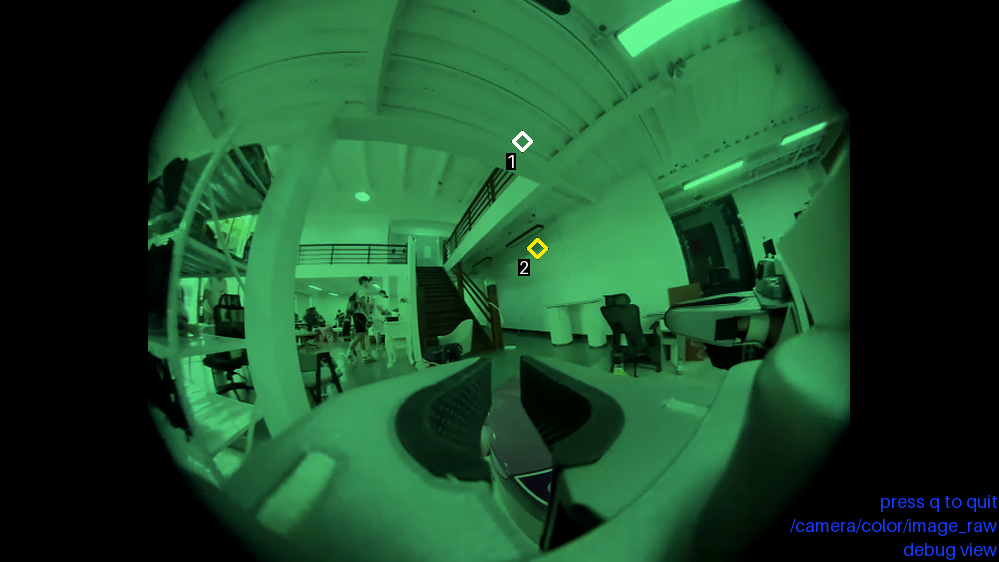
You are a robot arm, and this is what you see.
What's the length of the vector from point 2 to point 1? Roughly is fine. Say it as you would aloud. Eight feet.
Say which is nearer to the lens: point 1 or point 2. Point 1.
